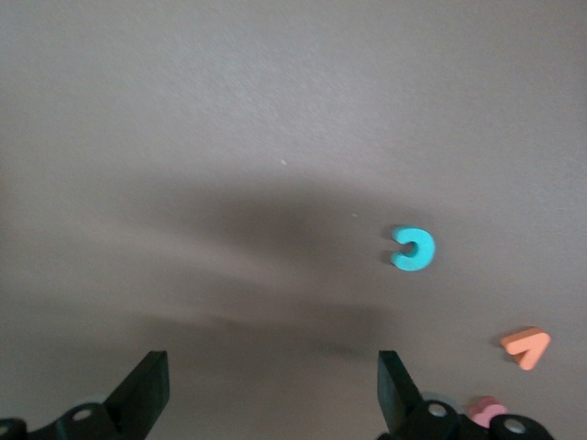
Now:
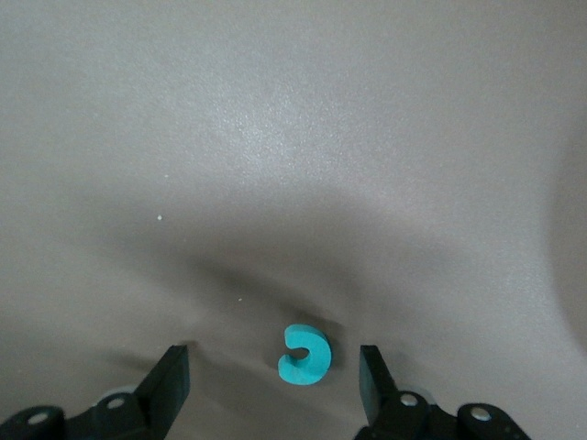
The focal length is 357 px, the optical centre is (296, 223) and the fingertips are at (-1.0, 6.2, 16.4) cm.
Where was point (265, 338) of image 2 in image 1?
[378, 241]
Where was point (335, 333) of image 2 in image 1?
[435, 230]
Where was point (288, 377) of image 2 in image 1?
[400, 265]
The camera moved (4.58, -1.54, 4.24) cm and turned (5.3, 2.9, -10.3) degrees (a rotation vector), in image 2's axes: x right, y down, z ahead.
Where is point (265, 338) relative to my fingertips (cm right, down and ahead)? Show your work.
Same point in image 1: (378, 241)
Lens distortion: small
With the camera's turn undone = (378, 241) rotated by (-5.3, -2.9, 10.3) degrees = (353, 287)
Shift in x = 353 - 265 = 88 px
Pixels from centre = 353 - 296 = 57 px
Depth = (focal length × move right - pixels from centre × move ahead) / shift = (357 × 4.58 - 57 × 4.24) / 88 = (1635.06 - 241.68) / 88 = 1393.38 / 88 = 15.8 cm
Right of the camera = (x - centre x) × depth / focal length = (265 - 296) × 15.8 / 357 = -1.4 cm
Down from the camera = (y - centre y) × depth / focal length = (338 - 223) × 15.8 / 357 = 5.1 cm
From the fingertips = (right, down, depth) - fingertips = (-1.4, 5.1, 15.8) - (-1.0, 6.2, 16.4) = (-0.4, -1.1, -0.6) cm
Between the fingers? maybe
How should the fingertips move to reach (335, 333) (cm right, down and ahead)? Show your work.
Same point in image 1: (435, 230)
Lens distortion: small
With the camera's turn undone = (435, 230) rotated by (-5.3, -2.9, 10.3) degrees = (409, 286)
Shift in x = 409 - 335 = 74 px
Pixels from centre = 409 - 296 = 113 px
Depth = (focal length × move right - pixels from centre × move ahead) / shift = (357 × 4.58 - 113 × 4.24) / 74 = (1635.06 - 479.12) / 74 = 1155.94 / 74 = 15.6 cm
Right of the camera = (x - centre x) × depth / focal length = (335 - 296) × 15.6 / 357 = 1.7 cm
Down from the camera = (y - centre y) × depth / focal length = (333 - 223) × 15.6 / 357 = 4.8 cm
From the fingertips = (right, down, depth) - fingertips = (1.7, 4.8, 15.6) - (-1.0, 6.2, 16.4) = (2.7, -1.4, -0.8) cm
Between the fingers? maybe
